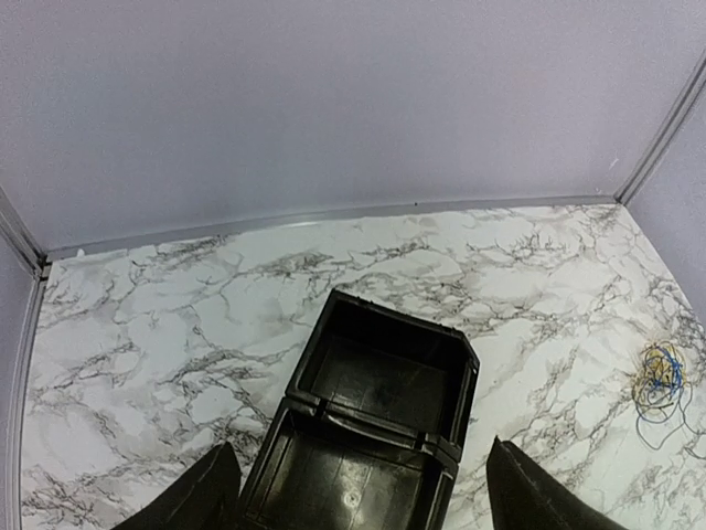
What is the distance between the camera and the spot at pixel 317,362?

Somewhere near 37.7cm.

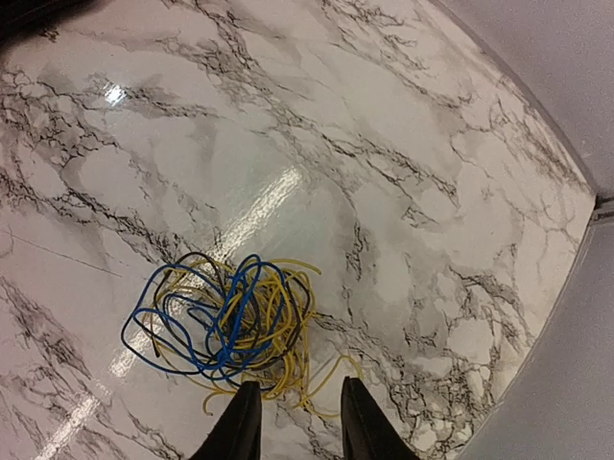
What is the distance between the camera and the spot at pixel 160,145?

Somewhere near 23.1cm.

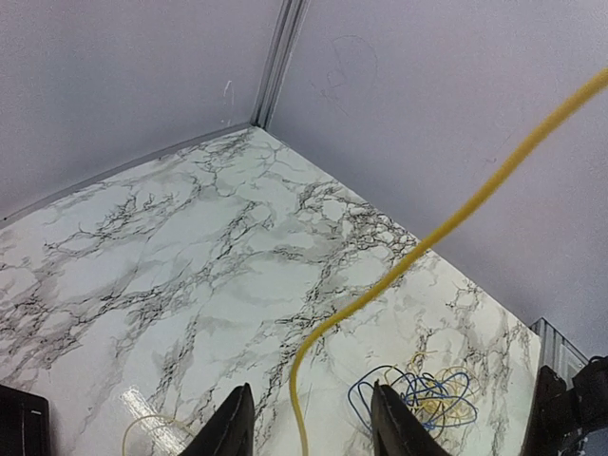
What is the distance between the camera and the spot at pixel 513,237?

Somewhere near 47.9cm.

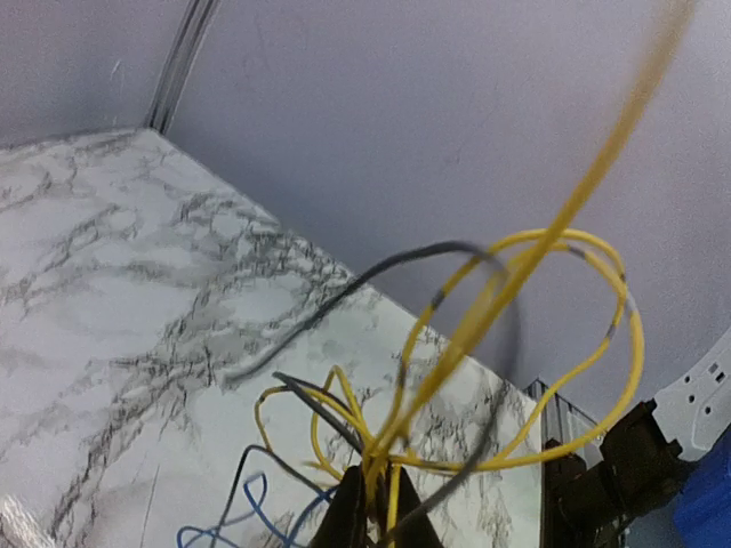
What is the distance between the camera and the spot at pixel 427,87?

Somewhere near 41.9cm.

